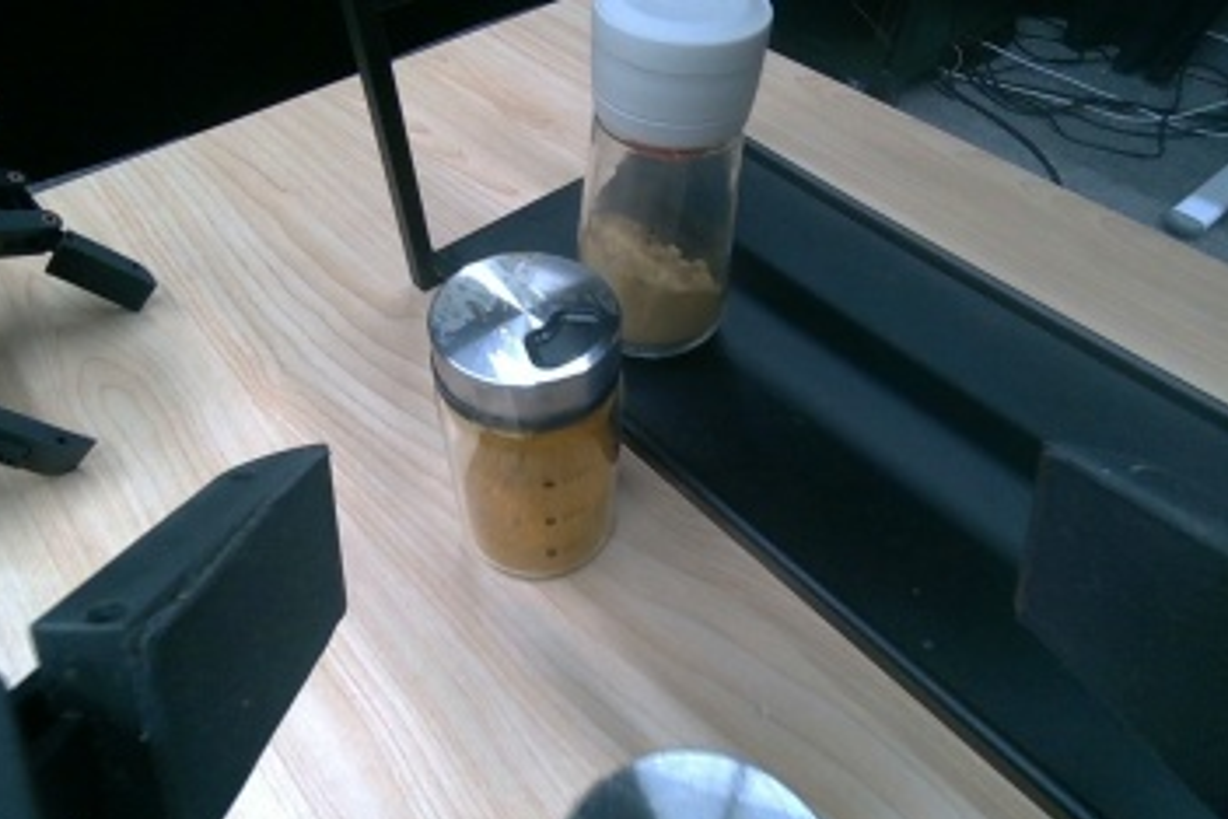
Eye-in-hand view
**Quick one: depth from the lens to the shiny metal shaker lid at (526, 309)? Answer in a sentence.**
The shiny metal shaker lid at (526, 309) appears at a camera distance of 212 mm.

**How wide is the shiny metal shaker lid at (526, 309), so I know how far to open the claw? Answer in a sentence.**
Measured across, the shiny metal shaker lid at (526, 309) comes to 50 mm.

